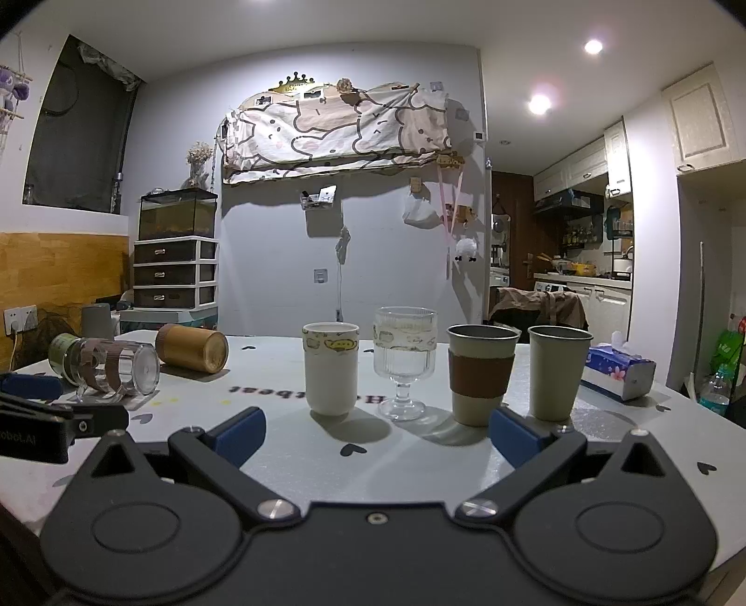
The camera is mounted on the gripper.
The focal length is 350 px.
Q: Cutting the photo along a vertical line between the tissue pack and the white mug, which half, right or left, would the white mug end up in?
A: left
Q: A pointer held at the sleeved cup located at (480, 373) should indicate the tissue pack. Which way in the image does it aim horizontally, left or right?
A: right
Q: If the sleeved cup located at (480, 373) stays put and the white mug is nudged so they separate, which way is the white mug nudged, right or left, as the camera sees it?
A: left
Q: To get rid of the plain beige cup located at (557, 371) with a single half-width crop, which side should I cut away, left or right?
A: right
Q: Suppose the plain beige cup located at (557, 371) gets nudged to the left in the picture; would it end up more centred?
A: yes
